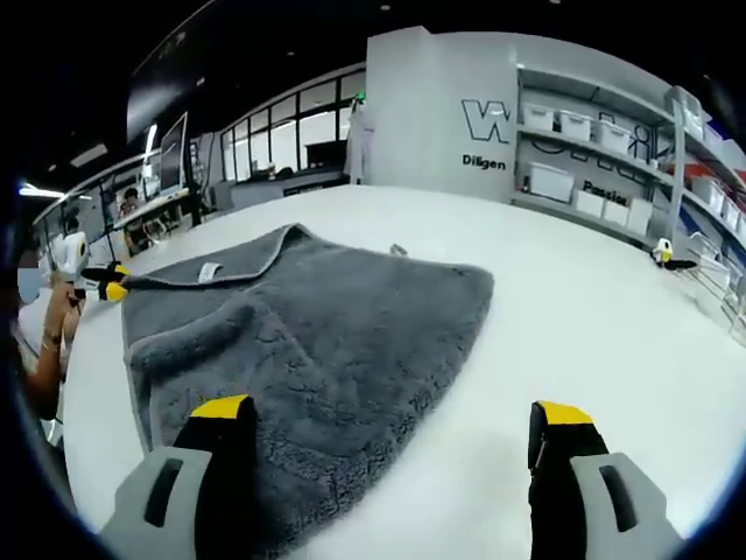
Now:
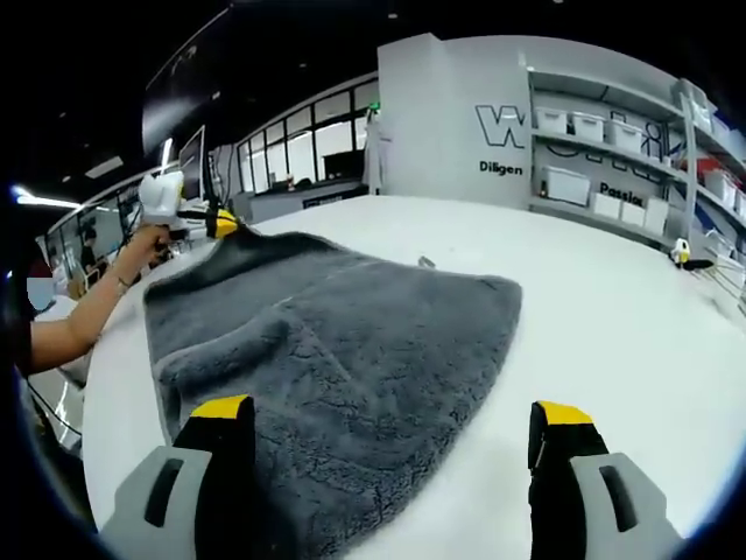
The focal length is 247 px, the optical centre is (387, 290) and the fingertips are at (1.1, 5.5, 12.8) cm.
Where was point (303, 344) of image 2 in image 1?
[266, 328]
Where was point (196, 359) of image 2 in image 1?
[164, 344]
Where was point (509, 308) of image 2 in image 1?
[479, 296]
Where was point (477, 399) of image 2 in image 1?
[440, 387]
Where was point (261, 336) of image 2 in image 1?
[228, 320]
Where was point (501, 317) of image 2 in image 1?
[470, 305]
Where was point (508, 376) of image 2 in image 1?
[475, 364]
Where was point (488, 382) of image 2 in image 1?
[453, 369]
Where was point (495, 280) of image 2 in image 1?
[467, 269]
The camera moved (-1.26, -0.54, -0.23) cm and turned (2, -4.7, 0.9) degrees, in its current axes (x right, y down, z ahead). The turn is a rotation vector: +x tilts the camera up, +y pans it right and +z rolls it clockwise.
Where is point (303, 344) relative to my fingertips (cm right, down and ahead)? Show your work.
Same point in image 1: (266, 328)
Lens distortion: too large to triangulate
Depth by eye ≈ 18.2 cm
Right of the camera ≈ -6.5 cm
Down from the camera ≈ 4.2 cm
Offset = (right, down, depth) − fingertips = (-6.5, 4.2, 18.2) − (1.1, 5.5, 12.8) = (-7.6, -1.3, 5.4) cm
If I closed now, would that point be between the fingertips? no
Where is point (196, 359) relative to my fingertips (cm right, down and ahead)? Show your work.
Same point in image 1: (164, 344)
Lens distortion: too large to triangulate
Depth by eye ≈ 14.5 cm
Right of the camera ≈ -15.0 cm
Down from the camera ≈ 5.4 cm
Offset = (right, down, depth) − fingertips = (-15.0, 5.4, 14.5) − (1.1, 5.5, 12.8) = (-16.1, -0.1, 1.7) cm
If I closed now, would that point be between the fingertips? no
